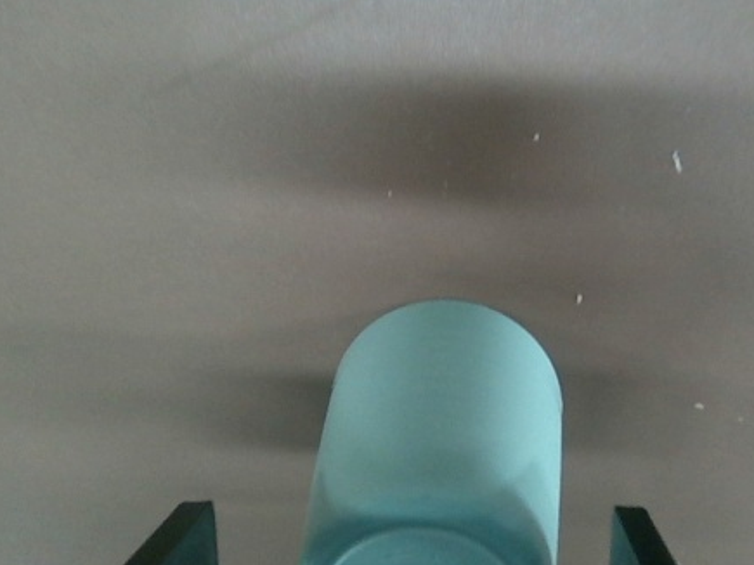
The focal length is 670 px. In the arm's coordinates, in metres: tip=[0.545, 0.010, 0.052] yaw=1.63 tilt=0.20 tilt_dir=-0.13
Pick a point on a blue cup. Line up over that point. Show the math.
Blue cup: pixel (429, 562)
Where the gripper would land: (421, 522)
Offset right in the image ≈ 0.005 m
Offset up in the image ≈ 0.013 m (measured in the arm's xy plane; from this camera angle, the point appears below the landing spot)
Image right, in the arm's axes = (cos(yaw), sin(yaw)) = (cos(1.63), sin(1.63)) = (-0.059, 0.998)
Image up, in the arm's axes = (-sin(yaw), cos(yaw)) = (-0.998, -0.059)
Move = offset right · image right + offset up · image up = 0.005 · (-0.059, 0.998) + 0.013 · (-0.998, -0.059) = (-0.013, 0.004) m
Goal = tip + move = (0.545, 0.010) + (-0.013, 0.004) = (0.532, 0.014) m
Distance to move = √((-0.013)² + 0.004²) = 0.014 m
Lined up before moving (within 0.02 m)? 0.014 < 0.02, so yes
